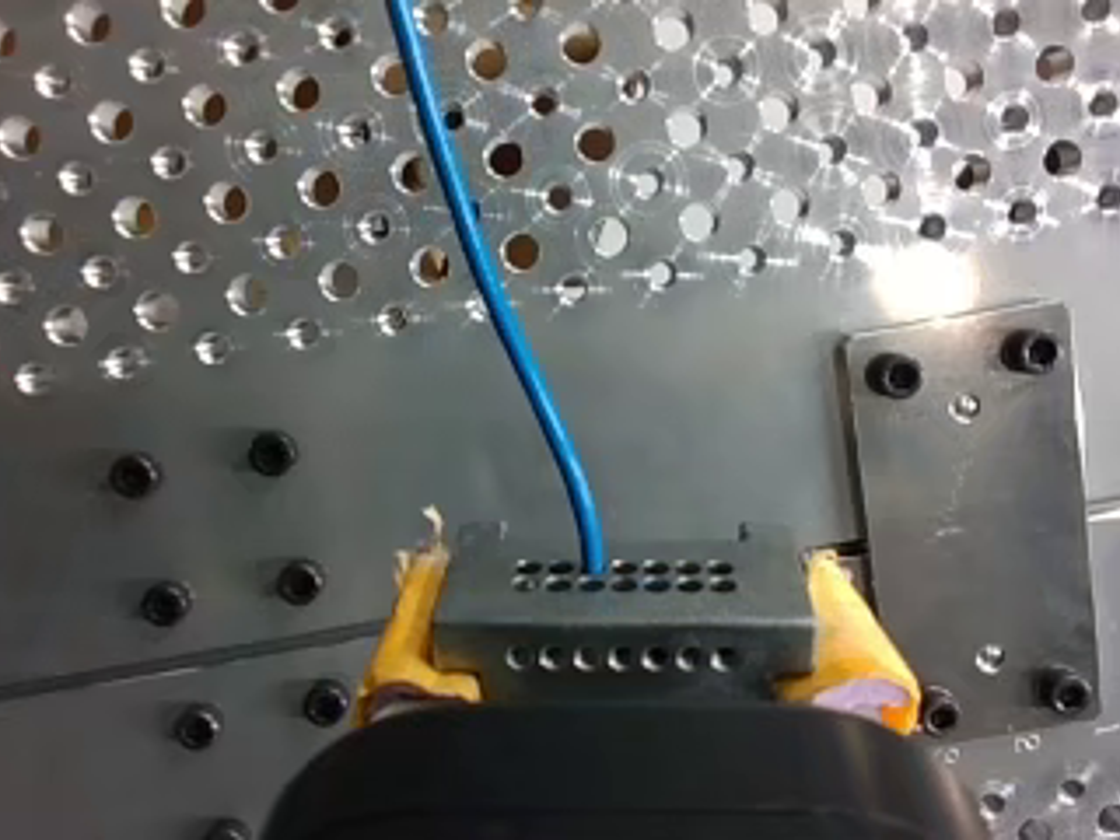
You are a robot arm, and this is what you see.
object width the bolted dark plate = 5.2 cm
the bolted dark plate distance from viewpoint = 24.2 cm
the bolted dark plate end-to-end length = 10.0 cm
